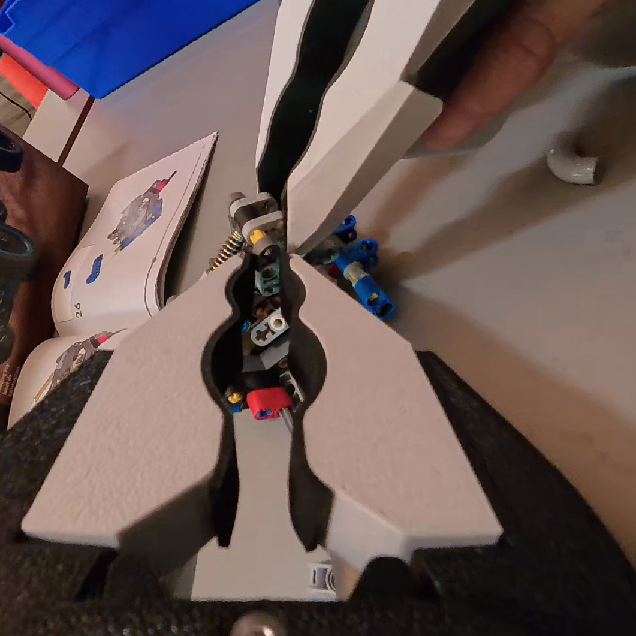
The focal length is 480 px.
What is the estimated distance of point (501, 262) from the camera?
0.163 metres

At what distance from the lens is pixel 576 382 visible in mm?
137

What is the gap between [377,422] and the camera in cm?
8.3

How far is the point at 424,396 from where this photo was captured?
8.9 centimetres

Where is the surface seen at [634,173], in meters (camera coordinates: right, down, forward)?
(0.091, -0.042, 0.153)

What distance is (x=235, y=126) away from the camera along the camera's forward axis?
29.0 cm

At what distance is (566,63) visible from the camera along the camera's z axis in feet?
0.596

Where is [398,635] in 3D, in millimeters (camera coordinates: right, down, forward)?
(8, 33, 52)

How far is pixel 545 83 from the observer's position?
18.3 cm

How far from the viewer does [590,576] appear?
0.212 feet

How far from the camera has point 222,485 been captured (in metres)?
0.072
